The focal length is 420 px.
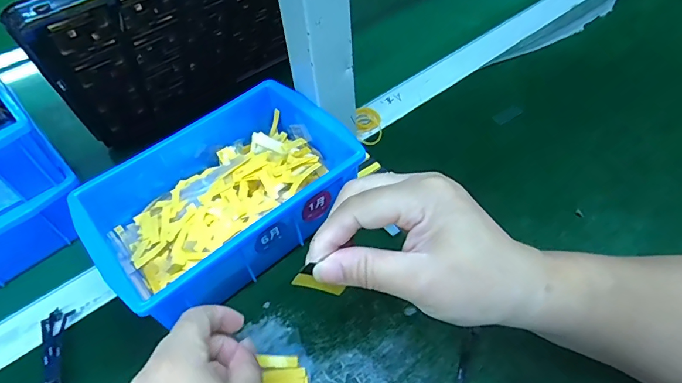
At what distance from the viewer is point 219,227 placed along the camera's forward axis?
335 millimetres

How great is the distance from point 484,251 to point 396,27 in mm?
1947

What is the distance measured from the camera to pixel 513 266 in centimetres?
19.6

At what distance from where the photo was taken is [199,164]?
390mm

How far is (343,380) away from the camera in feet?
0.93

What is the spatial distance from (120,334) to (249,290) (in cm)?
10.5

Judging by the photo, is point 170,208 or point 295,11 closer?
point 295,11

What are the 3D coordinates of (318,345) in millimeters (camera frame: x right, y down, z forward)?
(-16, 109, 299)

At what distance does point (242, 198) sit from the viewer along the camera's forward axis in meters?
0.35

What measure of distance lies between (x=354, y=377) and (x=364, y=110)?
274mm

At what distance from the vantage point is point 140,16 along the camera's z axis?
30.1cm

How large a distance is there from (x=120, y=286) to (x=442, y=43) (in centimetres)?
185.2

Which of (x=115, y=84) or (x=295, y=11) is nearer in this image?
(x=295, y=11)

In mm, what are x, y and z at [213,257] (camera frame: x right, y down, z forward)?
(-87, 45, 289)

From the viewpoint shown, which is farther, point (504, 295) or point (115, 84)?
point (115, 84)

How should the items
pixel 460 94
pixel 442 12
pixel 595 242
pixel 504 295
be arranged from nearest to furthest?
pixel 504 295 → pixel 595 242 → pixel 460 94 → pixel 442 12

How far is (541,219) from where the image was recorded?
0.35 m

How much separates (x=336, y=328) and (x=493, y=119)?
274 millimetres

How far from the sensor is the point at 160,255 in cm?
33.2

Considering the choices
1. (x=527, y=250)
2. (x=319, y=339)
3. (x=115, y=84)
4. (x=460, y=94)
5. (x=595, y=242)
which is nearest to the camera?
(x=527, y=250)

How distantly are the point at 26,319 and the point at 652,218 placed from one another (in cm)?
50.8

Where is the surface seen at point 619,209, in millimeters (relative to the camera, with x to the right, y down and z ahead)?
(231, 15, 352)

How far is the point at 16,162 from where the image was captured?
0.31 meters
